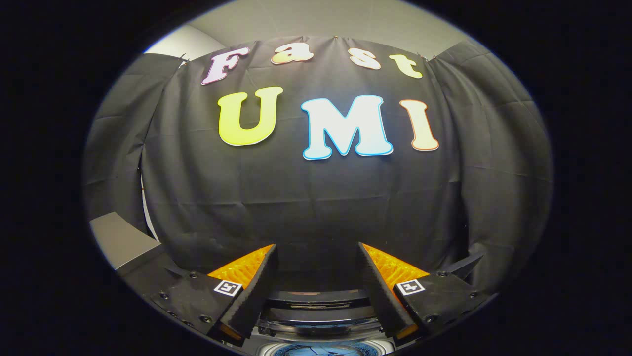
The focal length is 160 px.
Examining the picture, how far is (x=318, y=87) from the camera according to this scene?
0.585 meters

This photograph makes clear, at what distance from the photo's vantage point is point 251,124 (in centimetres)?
59.8

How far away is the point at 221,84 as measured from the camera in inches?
22.03

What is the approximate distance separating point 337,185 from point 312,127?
0.271 meters

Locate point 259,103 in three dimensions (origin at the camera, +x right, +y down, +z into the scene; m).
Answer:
(-0.270, -0.413, 0.593)

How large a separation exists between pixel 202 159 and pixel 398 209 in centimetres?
87.7

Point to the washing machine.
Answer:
[321, 316]

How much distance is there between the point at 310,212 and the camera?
0.611m

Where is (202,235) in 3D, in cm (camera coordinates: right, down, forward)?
(-56.2, 27.7, 57.9)

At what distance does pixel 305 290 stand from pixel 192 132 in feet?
3.417

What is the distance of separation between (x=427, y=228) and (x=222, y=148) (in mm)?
1008

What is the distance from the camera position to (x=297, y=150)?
23.62 inches

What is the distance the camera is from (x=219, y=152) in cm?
58.7

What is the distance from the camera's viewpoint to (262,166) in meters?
0.604

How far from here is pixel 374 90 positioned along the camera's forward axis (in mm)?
580
